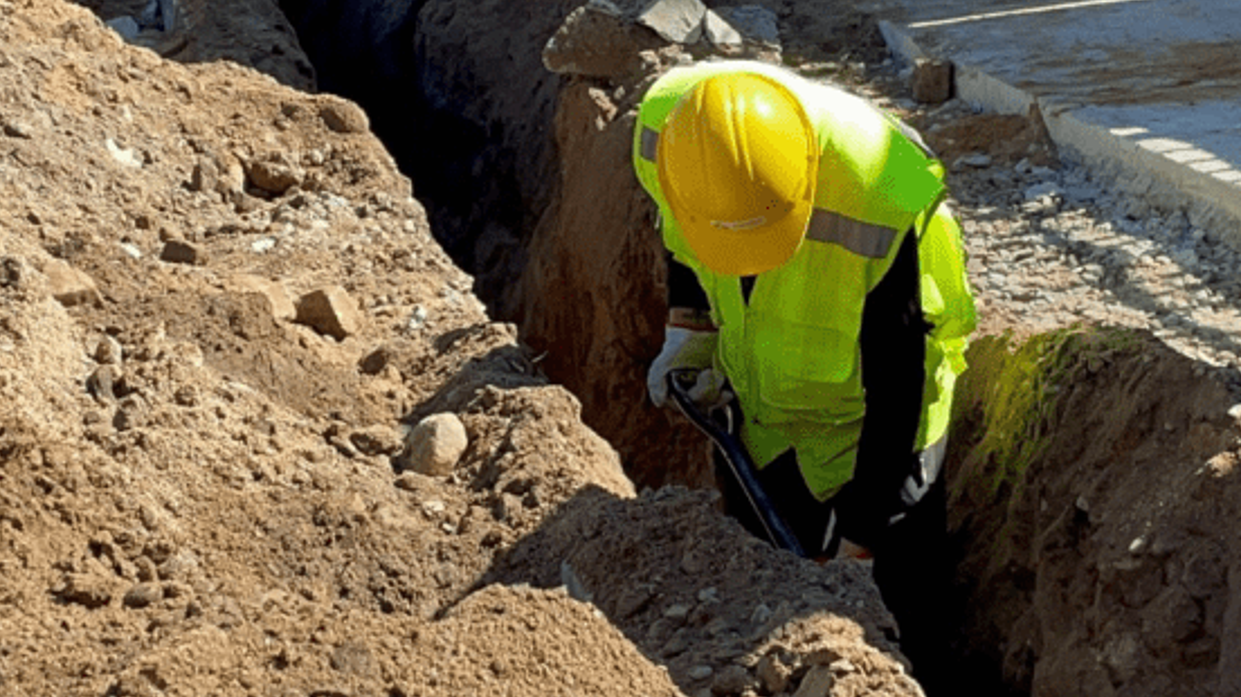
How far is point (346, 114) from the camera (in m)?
6.21
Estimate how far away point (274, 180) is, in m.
5.84
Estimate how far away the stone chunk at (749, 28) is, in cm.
803.1
